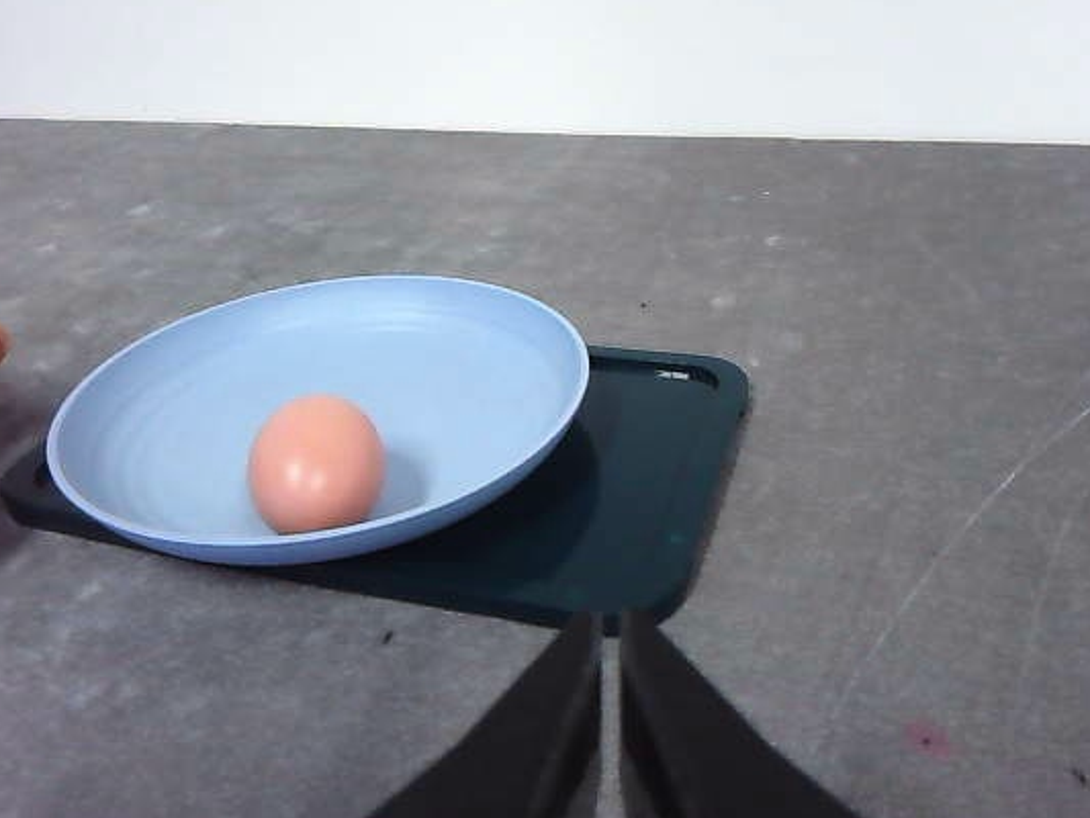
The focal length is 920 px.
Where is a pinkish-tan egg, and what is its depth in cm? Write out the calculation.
Position in the image: (318, 450)
Edge pixels: (249, 471), (383, 453)
Span in pixels = sqrt((383 - 249)^2 + (471 - 453)^2) = 135 px
Real span: about 4.2 cm
Distance from the camera = focal length * real span / span in pixels = 920 * 4.2 / 135 = 28.6 cm
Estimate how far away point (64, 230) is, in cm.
60.6
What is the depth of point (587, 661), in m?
0.105
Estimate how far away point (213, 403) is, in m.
0.389
